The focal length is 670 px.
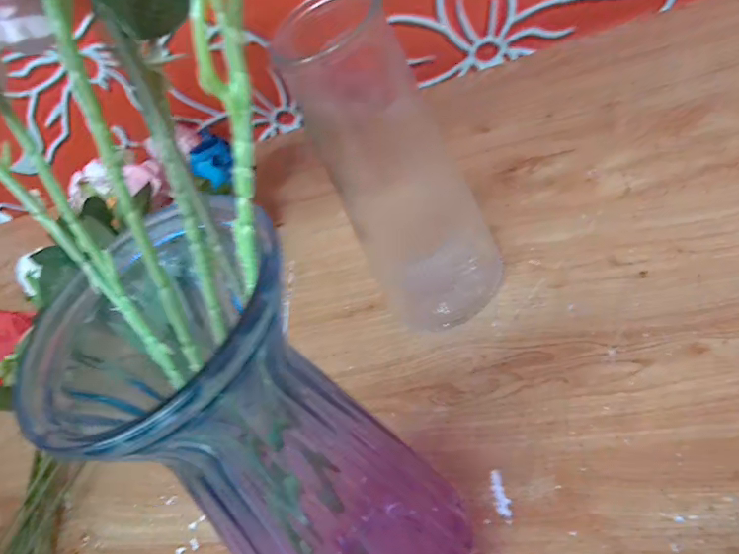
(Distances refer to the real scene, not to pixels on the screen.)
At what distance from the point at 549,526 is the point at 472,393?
97 mm

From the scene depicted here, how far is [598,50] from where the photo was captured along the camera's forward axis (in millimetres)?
589

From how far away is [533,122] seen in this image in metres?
0.563

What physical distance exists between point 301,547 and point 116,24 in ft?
0.609

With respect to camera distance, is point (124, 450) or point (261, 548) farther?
point (261, 548)

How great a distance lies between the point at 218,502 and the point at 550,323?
10.14 inches

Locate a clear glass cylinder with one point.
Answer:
(386,166)

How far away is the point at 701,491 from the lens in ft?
1.048

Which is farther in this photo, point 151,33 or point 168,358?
point 168,358

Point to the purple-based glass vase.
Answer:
(273, 452)

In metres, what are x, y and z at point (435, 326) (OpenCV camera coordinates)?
(0.046, 0.034, 0.460)

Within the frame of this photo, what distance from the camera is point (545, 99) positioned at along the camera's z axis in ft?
1.895

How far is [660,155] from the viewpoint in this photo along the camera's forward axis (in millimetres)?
476

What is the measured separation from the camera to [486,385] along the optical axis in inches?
16.32

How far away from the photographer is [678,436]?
13.47 inches

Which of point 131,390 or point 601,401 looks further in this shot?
point 601,401

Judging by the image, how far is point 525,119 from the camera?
1.873ft

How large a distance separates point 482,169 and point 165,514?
349 mm

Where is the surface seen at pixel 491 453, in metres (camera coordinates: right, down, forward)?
(0.071, 0.098, 0.382)
